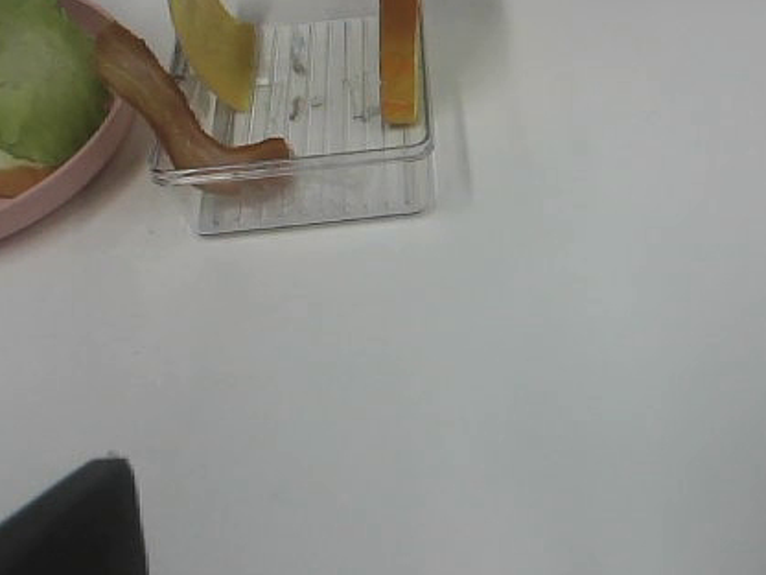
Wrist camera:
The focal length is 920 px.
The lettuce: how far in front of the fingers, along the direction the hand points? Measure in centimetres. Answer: 37.3 cm.
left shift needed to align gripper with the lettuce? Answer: Yes.
